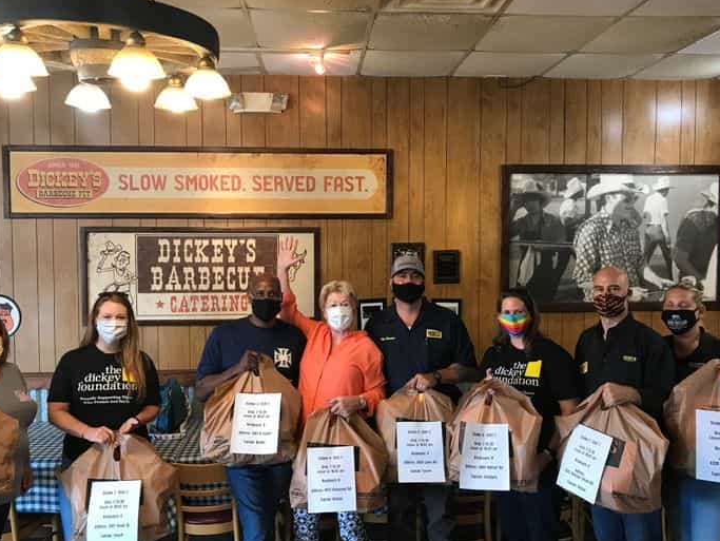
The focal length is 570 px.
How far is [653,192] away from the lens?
4033 millimetres

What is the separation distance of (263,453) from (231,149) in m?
2.23

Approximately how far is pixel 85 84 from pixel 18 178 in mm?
1620

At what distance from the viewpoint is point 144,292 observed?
12.7 feet

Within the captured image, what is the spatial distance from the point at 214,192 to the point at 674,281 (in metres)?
3.29

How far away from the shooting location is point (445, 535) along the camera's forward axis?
2.58m

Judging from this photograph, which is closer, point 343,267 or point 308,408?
point 308,408

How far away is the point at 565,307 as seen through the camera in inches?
158

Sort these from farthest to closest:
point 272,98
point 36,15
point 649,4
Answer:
1. point 272,98
2. point 649,4
3. point 36,15

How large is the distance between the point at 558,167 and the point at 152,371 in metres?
2.99

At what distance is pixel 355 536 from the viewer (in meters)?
2.57

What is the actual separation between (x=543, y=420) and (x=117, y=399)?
179cm

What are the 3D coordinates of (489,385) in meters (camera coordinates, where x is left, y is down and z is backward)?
(-0.54, 0.48, -2.35)

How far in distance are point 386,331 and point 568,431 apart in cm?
90

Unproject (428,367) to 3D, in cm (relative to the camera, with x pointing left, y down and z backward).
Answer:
(-32, 45, -263)

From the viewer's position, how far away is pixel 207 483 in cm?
269

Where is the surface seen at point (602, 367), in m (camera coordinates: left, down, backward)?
(-1.02, 0.41, -2.38)

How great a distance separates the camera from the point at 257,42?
3.28m

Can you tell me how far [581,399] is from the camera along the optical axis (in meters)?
2.42

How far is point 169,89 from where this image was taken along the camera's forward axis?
8.45ft

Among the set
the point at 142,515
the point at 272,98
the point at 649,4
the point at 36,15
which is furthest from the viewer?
the point at 272,98
